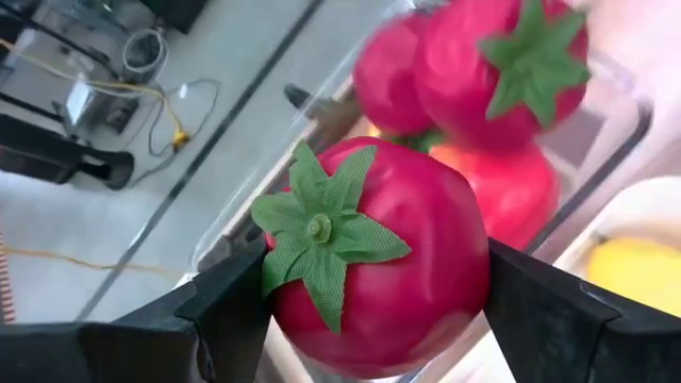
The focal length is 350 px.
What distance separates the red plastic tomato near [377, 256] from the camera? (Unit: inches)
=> 3
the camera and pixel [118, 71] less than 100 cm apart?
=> no
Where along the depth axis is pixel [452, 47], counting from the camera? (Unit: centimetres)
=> 13
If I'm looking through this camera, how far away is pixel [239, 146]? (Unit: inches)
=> 66
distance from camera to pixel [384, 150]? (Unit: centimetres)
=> 9
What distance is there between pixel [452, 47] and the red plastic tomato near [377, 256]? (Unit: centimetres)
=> 9
